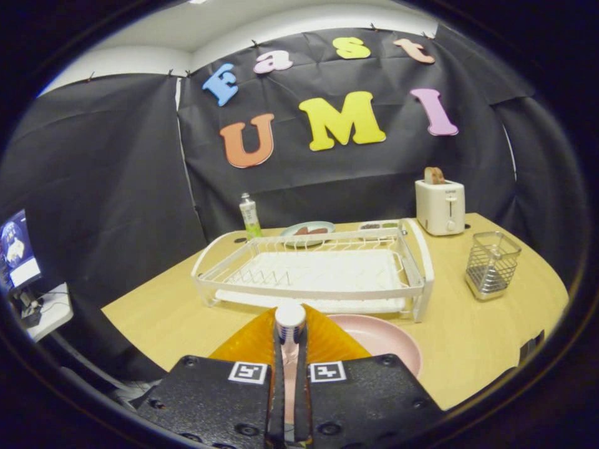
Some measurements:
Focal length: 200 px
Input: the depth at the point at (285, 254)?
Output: 21.7 in
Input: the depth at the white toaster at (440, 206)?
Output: 18.2 in
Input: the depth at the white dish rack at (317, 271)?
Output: 17.2 in
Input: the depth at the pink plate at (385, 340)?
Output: 7.9 in
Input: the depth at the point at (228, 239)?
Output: 34.1 in
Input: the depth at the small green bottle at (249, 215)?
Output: 27.6 in
